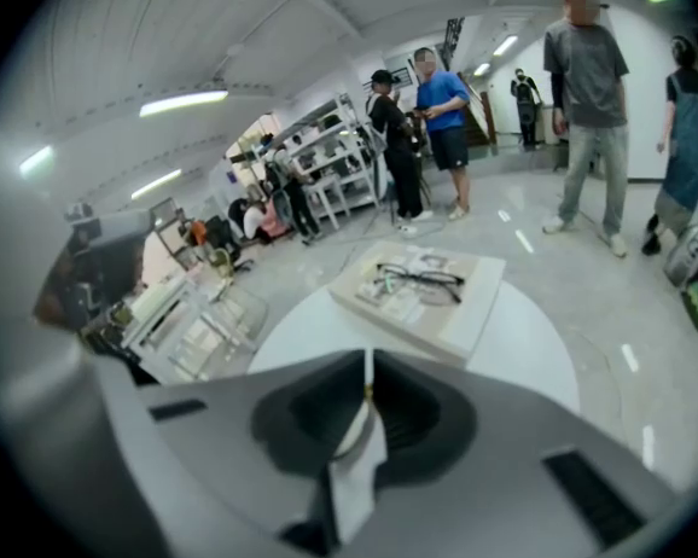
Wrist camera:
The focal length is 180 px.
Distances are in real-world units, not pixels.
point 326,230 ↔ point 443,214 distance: 1.86 m
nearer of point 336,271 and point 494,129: point 336,271
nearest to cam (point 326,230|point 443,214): point 443,214
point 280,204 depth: 2.27 m
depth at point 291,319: 0.40 m
